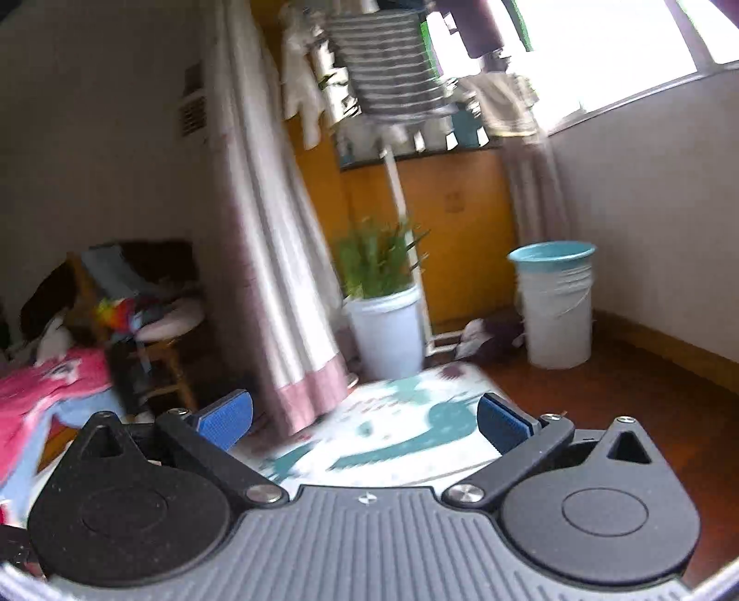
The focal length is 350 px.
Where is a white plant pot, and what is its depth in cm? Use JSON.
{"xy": [386, 324], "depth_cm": 138.3}
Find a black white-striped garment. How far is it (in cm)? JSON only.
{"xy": [381, 46], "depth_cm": 88.2}
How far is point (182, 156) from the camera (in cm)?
147.4
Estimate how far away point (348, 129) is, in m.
1.605
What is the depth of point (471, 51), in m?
1.322
